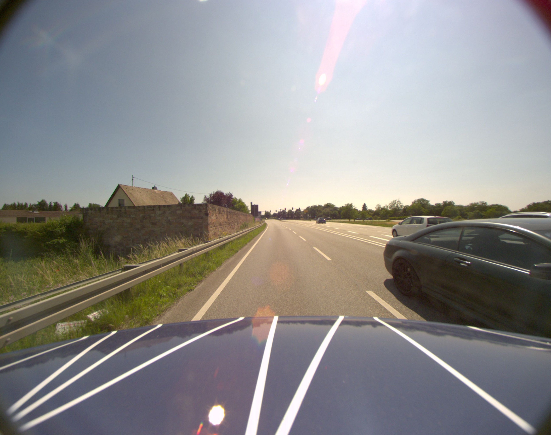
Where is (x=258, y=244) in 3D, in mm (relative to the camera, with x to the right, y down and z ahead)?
(-1148, 1597, 12328)

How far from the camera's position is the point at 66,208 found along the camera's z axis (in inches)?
2229

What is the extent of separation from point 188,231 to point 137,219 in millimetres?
3553

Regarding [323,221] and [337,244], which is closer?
[337,244]

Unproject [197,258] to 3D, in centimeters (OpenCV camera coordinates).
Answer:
(-240, 116, 587)

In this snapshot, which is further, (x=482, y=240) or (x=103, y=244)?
(x=103, y=244)

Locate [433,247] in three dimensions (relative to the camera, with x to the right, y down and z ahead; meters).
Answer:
(2.46, 0.44, 3.03)

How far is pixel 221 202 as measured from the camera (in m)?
33.5

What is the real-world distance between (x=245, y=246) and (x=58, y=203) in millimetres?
78955

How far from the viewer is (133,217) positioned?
10920 mm

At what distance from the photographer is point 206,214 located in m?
9.62

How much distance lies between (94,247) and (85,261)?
3.57 metres

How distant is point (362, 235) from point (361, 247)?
637 centimetres

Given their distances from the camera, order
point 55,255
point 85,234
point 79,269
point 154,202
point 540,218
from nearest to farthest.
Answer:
point 79,269
point 540,218
point 55,255
point 85,234
point 154,202

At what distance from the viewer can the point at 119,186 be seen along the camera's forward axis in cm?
3090

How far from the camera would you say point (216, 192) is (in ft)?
118

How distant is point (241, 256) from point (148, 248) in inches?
230

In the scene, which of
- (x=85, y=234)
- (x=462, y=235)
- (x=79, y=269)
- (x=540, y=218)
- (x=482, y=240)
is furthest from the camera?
(x=85, y=234)

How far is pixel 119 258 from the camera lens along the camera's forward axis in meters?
11.3

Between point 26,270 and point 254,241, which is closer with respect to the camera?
point 26,270

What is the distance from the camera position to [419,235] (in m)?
3.44

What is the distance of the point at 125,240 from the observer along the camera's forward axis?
1121cm

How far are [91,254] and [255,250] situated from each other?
8.11 metres
